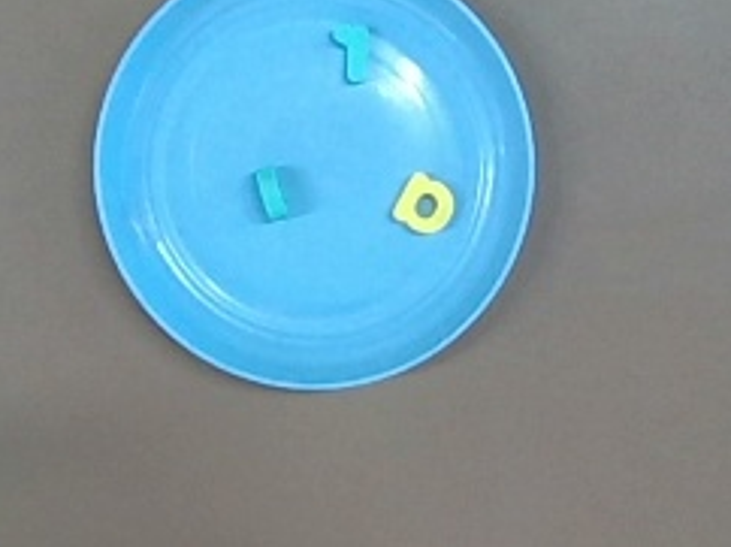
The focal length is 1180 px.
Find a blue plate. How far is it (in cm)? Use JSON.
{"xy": [315, 131], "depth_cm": 54.2}
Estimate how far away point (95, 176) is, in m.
0.55
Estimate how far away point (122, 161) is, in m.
0.53
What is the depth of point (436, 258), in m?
0.55
